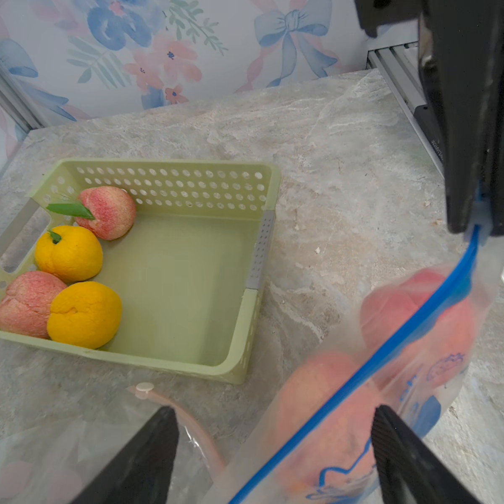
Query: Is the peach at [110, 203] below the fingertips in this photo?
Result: No.
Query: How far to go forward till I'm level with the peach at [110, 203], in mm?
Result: Something like 274mm.
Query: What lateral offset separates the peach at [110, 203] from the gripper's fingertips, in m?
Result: Best guess: 0.204m to the left.
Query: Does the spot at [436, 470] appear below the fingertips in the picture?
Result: Yes.
